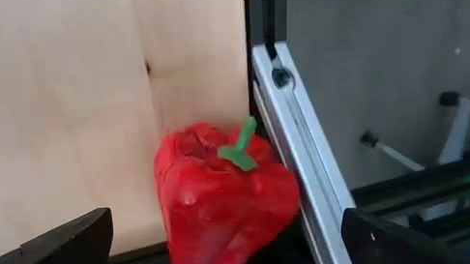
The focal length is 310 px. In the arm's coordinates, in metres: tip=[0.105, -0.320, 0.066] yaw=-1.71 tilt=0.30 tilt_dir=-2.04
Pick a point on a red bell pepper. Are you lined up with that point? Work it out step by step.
Red bell pepper: at (220, 200)
Spot straight below the gripper: (202, 179)
Error right in the image ≈ 0.006 m
Error up in the image ≈ -0.009 m
Image right, in the arm's axes = (cos(yaw), sin(yaw)) = (cos(-1.71), sin(-1.71)) = (-0.139, -0.990)
Image up, in the arm's axes = (-sin(yaw), cos(yaw)) = (0.990, -0.139)
Move = error right × image right + error up × image up = 0.006 × (-0.139, -0.990) + (-0.009) × (0.990, -0.139) = (-0.010, -0.005) m
Goal = tip + move = (0.105, -0.320) + (-0.010, -0.005) = (0.095, -0.325) m
Distance to move = √((-0.010)² + (-0.005)²) = 0.011 m
Lined up (within 0.02 m)? 0.011 < 0.02, so yes
